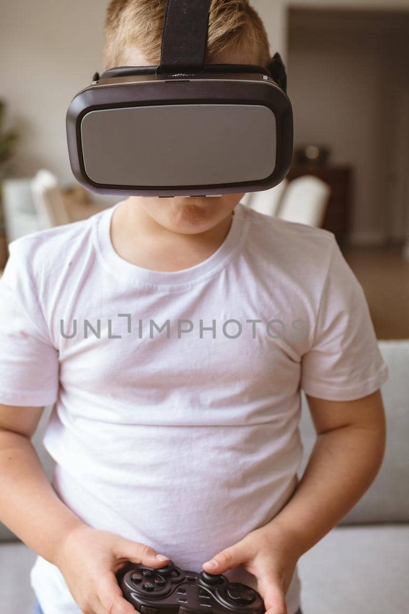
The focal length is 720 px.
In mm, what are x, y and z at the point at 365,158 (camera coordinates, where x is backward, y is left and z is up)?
(-9494, -2080, 1921)

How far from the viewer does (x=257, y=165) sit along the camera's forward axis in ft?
1.40

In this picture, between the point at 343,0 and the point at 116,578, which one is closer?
the point at 116,578

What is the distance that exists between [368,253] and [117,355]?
7840 mm

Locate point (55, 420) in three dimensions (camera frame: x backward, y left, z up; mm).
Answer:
(-727, 151, -115)

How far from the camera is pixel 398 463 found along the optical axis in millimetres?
1475

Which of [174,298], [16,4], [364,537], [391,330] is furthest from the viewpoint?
[16,4]

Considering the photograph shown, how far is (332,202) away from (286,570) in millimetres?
8698

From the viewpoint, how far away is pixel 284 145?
1.41 feet

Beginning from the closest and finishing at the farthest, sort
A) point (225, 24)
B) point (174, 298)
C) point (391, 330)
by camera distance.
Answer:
point (225, 24) < point (174, 298) < point (391, 330)

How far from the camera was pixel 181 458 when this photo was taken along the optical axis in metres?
0.64

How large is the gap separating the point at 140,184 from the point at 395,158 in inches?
377

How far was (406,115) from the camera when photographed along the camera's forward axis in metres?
9.37

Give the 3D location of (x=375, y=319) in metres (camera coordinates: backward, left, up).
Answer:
(-4.56, -1.07, -0.08)

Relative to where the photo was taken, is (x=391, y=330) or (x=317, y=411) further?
(x=391, y=330)

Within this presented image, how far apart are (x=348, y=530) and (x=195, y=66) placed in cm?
124

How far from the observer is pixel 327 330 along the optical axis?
2.18 ft

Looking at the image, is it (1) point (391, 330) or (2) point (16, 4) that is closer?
(1) point (391, 330)

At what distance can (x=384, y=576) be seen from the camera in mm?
1328

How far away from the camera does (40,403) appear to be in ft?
2.22

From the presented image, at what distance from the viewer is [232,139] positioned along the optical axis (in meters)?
0.42

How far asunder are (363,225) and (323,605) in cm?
871

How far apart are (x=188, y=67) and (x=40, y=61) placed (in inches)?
261
